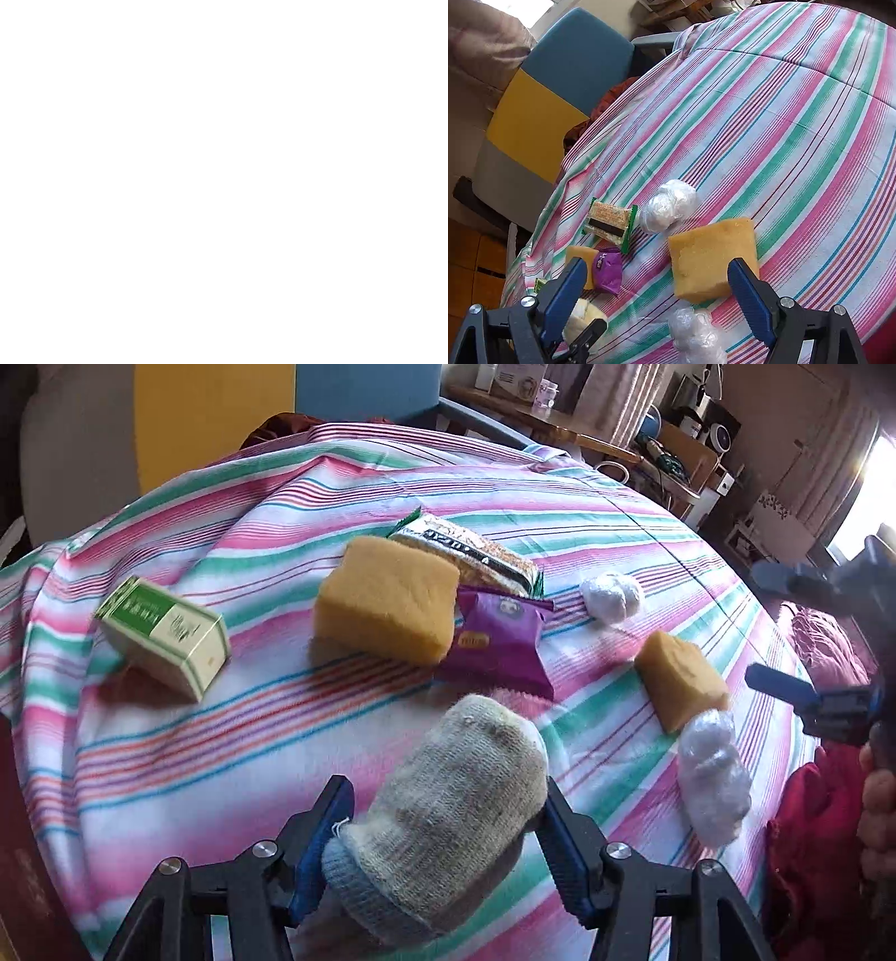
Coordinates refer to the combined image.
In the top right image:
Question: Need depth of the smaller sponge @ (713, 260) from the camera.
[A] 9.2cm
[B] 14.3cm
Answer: B

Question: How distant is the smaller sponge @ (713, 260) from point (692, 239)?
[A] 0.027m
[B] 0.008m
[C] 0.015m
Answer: A

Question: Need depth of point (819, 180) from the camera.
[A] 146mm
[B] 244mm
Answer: A

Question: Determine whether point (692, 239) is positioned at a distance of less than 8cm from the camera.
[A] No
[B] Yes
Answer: A

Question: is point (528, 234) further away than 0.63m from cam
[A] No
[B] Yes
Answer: B

